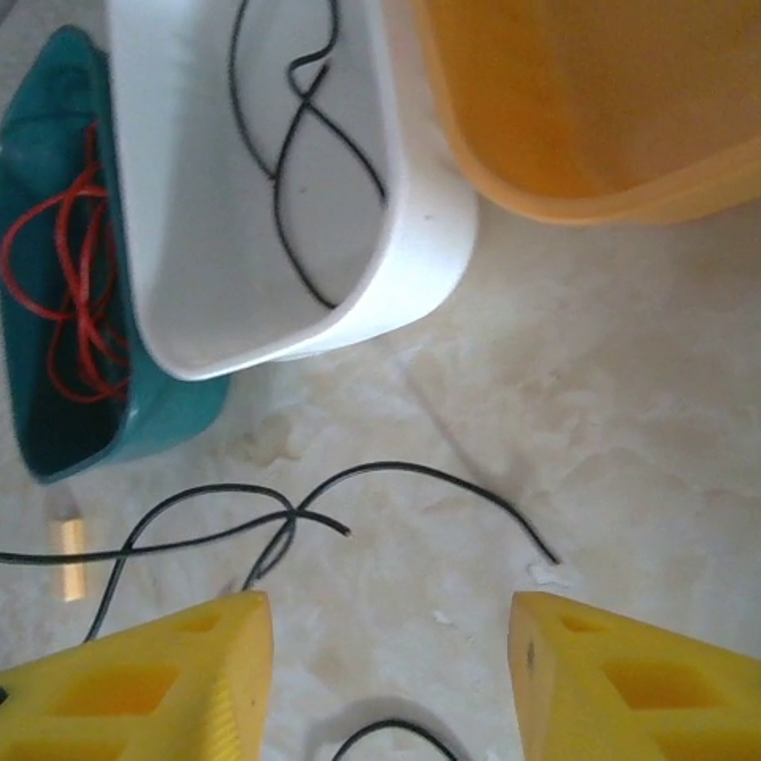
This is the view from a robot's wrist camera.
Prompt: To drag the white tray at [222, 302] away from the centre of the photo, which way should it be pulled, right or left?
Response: left

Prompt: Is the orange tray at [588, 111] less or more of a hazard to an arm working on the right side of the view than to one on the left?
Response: more

